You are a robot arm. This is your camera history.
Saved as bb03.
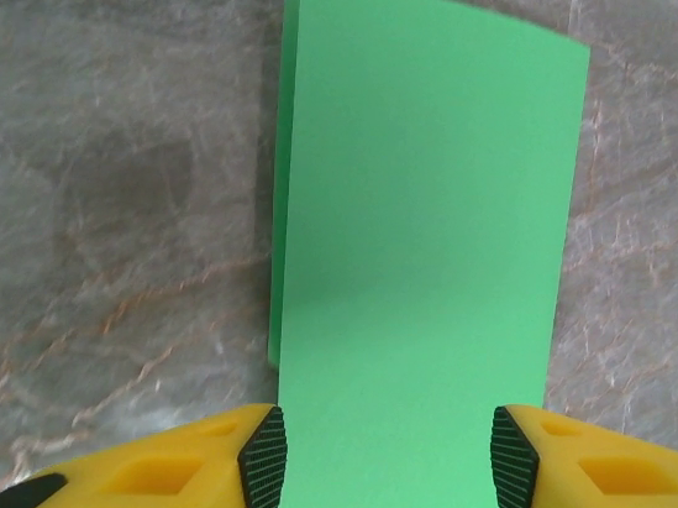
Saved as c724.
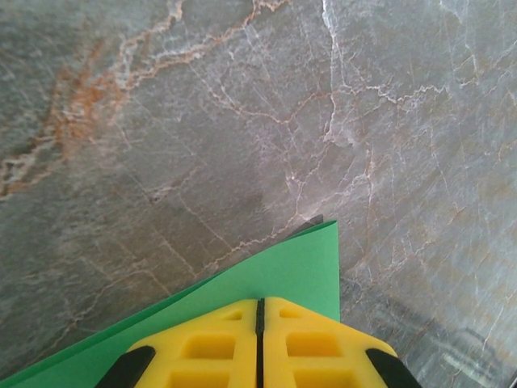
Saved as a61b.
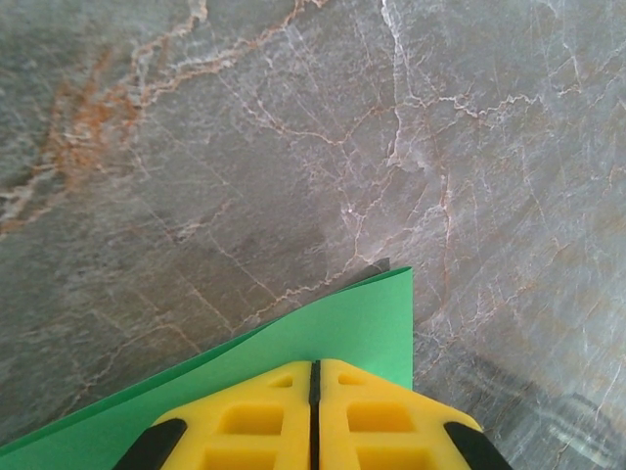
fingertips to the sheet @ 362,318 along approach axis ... 0.007 meters
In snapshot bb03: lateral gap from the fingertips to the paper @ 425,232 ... right: 0.010 meters
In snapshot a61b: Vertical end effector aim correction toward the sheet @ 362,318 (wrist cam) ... up
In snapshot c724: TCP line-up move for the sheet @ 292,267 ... right: 0.010 meters, up: 0.012 meters
